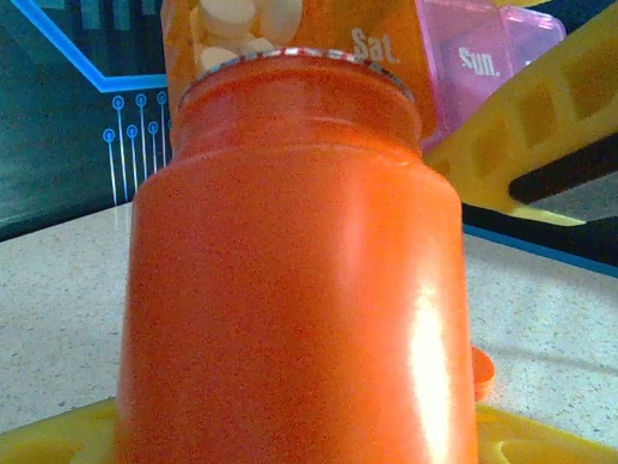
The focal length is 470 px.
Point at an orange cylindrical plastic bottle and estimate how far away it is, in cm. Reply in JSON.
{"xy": [298, 395], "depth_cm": 5.5}
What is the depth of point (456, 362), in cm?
6.3
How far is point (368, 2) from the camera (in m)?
0.101
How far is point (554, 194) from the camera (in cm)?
8.2
